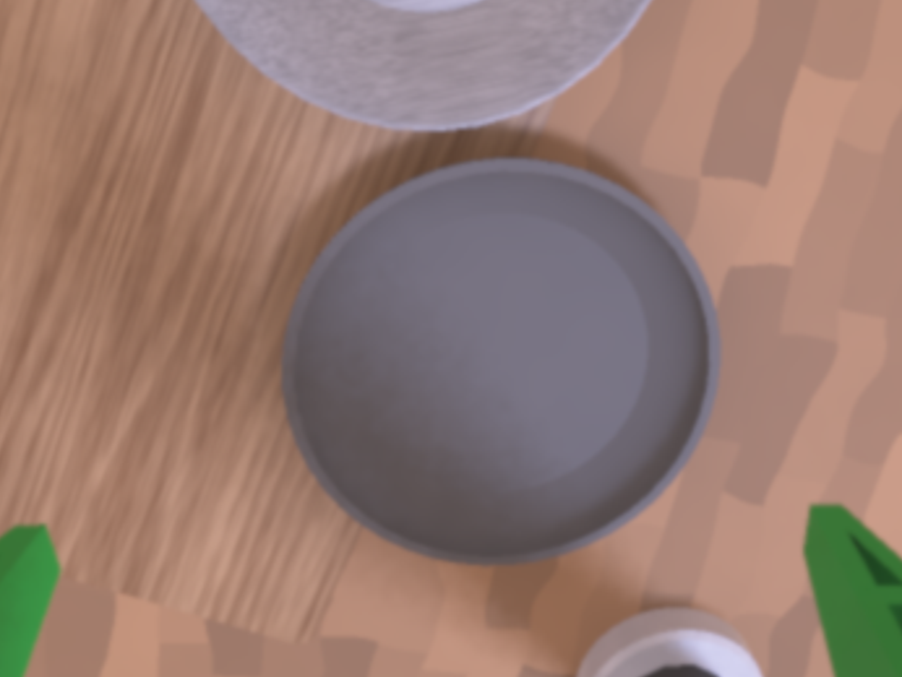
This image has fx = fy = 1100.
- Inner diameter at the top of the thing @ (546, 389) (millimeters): 170
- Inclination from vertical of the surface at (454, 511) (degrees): 63
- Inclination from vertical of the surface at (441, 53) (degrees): 65
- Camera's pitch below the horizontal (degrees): 69
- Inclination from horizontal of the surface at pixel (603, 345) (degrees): 0
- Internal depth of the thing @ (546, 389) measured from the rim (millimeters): 20
